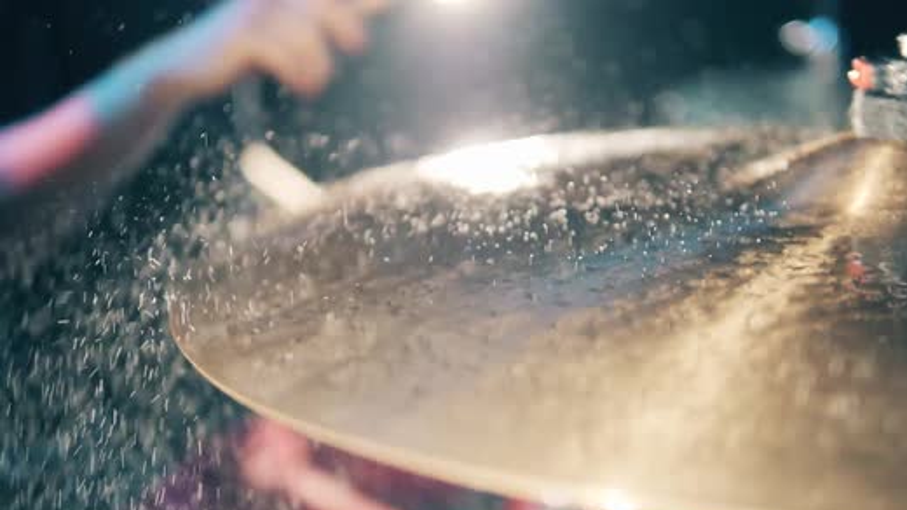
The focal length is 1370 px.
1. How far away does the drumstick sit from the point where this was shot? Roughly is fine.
83 cm.
